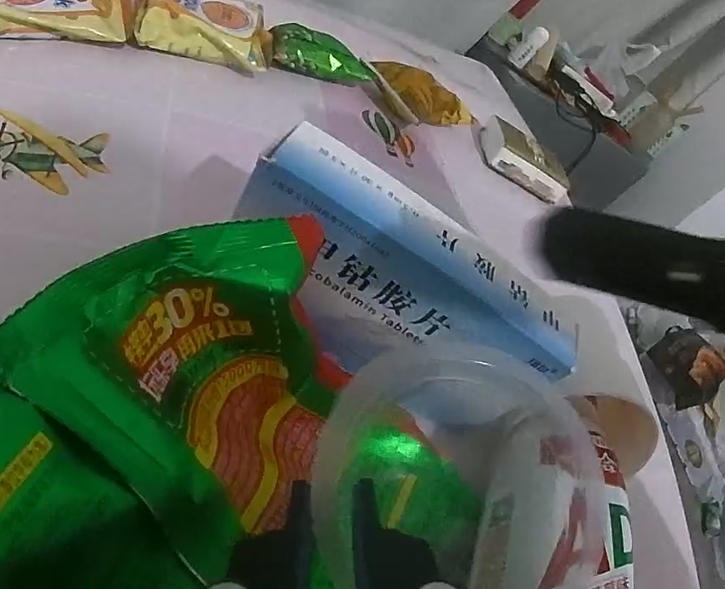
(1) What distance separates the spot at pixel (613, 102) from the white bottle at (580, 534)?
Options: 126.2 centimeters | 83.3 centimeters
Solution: 126.2 centimeters
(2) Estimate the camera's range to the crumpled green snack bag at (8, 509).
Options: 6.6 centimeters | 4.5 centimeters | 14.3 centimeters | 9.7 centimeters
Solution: 6.6 centimeters
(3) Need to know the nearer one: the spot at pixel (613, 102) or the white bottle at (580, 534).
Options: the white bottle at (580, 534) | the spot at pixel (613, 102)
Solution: the white bottle at (580, 534)
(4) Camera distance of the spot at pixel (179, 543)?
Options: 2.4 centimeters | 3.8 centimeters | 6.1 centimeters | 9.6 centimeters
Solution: 9.6 centimeters
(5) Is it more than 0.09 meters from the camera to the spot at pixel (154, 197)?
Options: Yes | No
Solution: Yes
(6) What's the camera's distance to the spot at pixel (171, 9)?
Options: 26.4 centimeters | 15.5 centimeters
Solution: 26.4 centimeters
